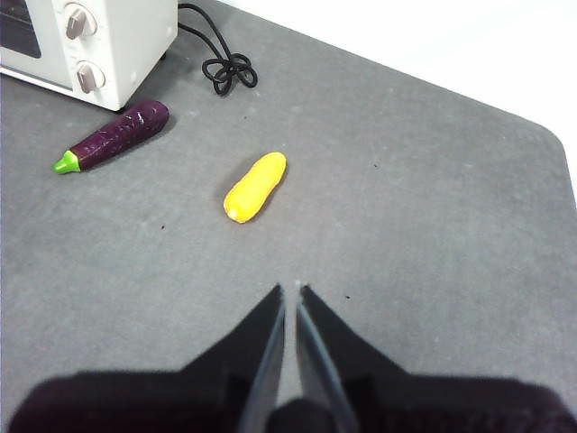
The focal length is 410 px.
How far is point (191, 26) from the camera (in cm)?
73.5
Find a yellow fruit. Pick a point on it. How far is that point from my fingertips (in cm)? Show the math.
Where the fingertips would meet: pixel (295, 293), depth ≈ 13.4 cm
Yellow fruit: pixel (255, 187), depth ≈ 52.1 cm
Ahead = object depth − fingertip depth = 52.1 − 13.4 = 38.7 cm
Right of the fingertips ≈ -5.2 cm
Down from the fingertips ≈ -6.2 cm
Straight-line distance = √(ahead² + right² + down²) = √(38.7² + (-5.2)² + (-6.2)²) = 39.5 cm
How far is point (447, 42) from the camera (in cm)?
76.1
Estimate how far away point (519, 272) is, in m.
0.60
